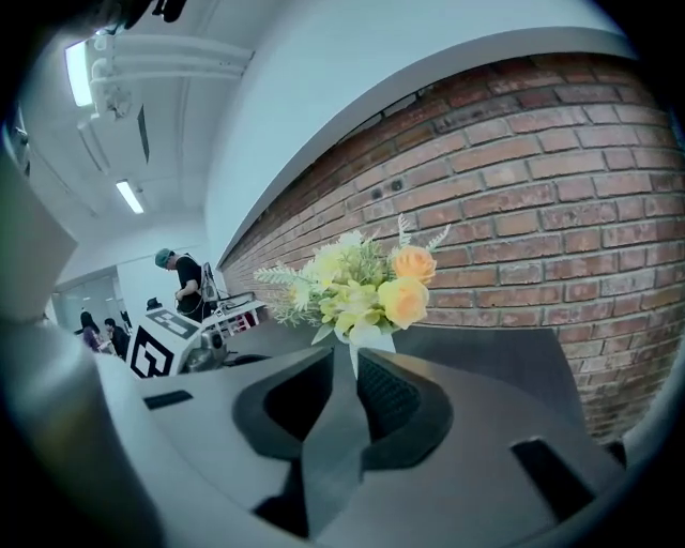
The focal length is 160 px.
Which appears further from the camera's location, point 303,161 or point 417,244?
point 303,161

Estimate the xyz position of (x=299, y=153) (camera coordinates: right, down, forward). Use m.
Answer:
(-0.158, -0.420, 0.496)

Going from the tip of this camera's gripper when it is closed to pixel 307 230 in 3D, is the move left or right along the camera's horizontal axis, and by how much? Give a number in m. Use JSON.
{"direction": "left", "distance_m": 0.165}

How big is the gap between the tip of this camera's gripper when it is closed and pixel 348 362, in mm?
365

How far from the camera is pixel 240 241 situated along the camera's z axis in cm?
161.9

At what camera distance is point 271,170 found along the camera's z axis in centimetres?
62.6

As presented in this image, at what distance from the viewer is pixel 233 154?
3.149ft

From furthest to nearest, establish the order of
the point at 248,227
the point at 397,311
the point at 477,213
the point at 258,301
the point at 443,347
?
the point at 258,301, the point at 248,227, the point at 443,347, the point at 477,213, the point at 397,311

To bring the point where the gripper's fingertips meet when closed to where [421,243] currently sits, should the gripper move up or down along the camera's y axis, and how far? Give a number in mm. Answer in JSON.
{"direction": "up", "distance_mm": 131}

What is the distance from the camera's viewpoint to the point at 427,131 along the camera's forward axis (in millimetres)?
330

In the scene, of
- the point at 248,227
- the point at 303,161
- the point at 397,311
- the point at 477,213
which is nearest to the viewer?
the point at 397,311

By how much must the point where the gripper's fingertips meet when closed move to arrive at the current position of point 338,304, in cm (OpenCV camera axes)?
(0.3, -1.9, 5.4)

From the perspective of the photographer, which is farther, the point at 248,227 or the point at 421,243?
the point at 248,227

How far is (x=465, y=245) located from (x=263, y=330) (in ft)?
3.068

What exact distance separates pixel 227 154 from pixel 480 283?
190.2cm

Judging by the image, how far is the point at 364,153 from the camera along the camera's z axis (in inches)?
18.55

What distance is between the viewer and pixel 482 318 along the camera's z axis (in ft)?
1.169

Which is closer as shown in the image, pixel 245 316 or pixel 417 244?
pixel 417 244

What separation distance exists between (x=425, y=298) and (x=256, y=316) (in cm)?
160.8

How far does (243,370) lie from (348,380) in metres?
0.358

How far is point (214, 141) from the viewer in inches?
57.86

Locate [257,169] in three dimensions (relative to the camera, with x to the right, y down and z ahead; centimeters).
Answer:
(-45.4, -53.4, 71.6)

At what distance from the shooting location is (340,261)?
6.71 inches

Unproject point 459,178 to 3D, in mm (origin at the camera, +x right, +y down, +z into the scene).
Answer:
(293, -232, 322)

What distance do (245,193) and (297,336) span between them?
0.920 meters

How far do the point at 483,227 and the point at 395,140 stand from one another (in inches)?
13.70

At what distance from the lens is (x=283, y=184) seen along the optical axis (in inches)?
27.37
